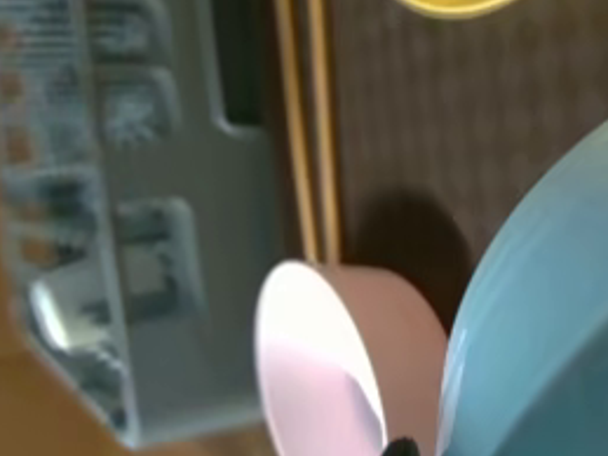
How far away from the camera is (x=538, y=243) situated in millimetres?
93

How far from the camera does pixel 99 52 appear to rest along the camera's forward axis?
1.342 feet

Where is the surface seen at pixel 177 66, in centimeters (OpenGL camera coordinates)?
(-6.5, 8.6, -42.0)

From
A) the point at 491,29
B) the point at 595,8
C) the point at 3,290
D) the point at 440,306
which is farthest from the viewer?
the point at 3,290

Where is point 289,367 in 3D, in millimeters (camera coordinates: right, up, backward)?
(-5, -68, -377)

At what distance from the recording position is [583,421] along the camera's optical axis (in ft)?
0.386

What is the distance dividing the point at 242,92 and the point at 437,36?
0.167 m

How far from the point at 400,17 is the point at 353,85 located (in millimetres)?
51

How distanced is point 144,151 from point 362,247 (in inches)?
5.13

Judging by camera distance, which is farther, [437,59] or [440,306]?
[440,306]

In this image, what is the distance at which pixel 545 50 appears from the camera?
23.7cm

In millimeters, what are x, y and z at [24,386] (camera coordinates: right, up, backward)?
(-352, -204, -1048)

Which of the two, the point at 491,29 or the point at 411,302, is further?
the point at 411,302

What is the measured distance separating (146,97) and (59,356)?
325mm

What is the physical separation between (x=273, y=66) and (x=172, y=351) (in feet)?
0.529

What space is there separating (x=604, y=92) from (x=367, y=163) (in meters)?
0.145

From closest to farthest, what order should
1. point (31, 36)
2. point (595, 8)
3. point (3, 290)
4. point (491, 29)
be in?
point (595, 8)
point (491, 29)
point (31, 36)
point (3, 290)

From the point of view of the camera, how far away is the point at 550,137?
0.786 ft

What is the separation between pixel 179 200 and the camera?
0.423 metres

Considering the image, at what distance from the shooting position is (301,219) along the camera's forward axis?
0.416m

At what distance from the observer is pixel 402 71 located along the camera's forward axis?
31.4 centimetres

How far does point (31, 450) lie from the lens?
1055 mm

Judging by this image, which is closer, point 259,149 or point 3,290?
point 259,149
